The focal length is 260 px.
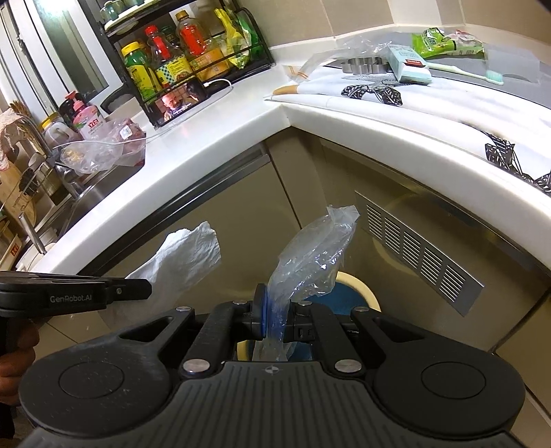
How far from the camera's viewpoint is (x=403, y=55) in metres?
0.249

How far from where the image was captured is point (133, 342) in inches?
2.43

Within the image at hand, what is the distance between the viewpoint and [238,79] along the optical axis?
2.146 ft

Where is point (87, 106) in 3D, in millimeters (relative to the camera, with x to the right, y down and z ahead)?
(-604, -400, 590)

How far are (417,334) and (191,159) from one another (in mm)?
346

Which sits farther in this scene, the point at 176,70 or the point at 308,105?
the point at 176,70

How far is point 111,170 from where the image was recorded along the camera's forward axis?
1.880 ft

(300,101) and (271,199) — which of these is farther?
(271,199)

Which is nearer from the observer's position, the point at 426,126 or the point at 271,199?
the point at 426,126

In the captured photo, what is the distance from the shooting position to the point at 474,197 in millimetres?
144

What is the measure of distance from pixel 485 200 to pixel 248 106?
39.7cm

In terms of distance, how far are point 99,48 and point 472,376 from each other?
113.6cm

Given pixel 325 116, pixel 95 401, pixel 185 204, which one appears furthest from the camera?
pixel 185 204

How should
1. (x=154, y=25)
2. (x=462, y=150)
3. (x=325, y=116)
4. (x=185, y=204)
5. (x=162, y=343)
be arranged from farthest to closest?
(x=154, y=25)
(x=185, y=204)
(x=325, y=116)
(x=462, y=150)
(x=162, y=343)

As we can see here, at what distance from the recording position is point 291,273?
0.125m

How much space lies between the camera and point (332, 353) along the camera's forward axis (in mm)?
62

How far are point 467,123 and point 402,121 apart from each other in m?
0.063

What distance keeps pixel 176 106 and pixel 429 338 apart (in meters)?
0.740

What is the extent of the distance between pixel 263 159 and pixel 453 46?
0.409 m

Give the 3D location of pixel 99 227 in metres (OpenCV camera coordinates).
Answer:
(-0.243, -0.005, 0.297)

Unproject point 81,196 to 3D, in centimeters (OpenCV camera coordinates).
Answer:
(-54.6, -9.7, 57.1)

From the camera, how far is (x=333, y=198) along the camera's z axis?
446mm

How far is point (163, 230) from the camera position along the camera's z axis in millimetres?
376
